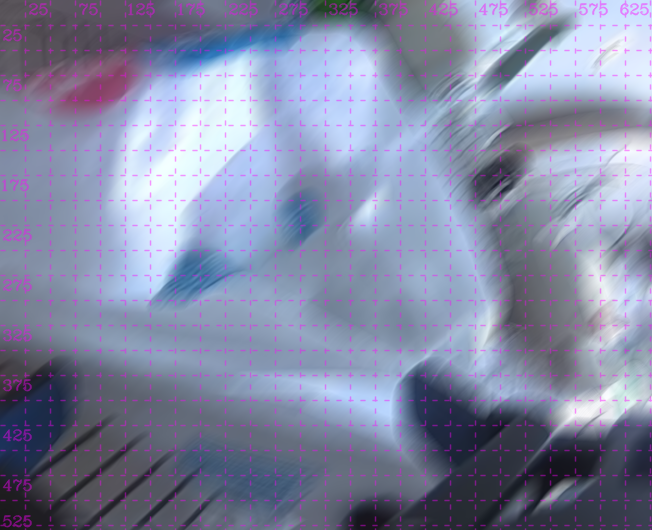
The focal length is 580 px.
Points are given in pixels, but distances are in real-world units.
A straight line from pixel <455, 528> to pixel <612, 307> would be 75.5 inches long.
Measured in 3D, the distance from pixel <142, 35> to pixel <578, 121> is 49.5 inches.
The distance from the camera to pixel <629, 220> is 78.8 inches.
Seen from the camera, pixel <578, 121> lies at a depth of 51.6 inches.
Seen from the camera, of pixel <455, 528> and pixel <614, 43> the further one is pixel <614, 43>.
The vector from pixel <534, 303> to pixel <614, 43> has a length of 31.2 inches.
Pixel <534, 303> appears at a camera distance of 23.6 inches.
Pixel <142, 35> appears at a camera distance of 12.5 inches.
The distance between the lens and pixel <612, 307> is 68.4 inches.
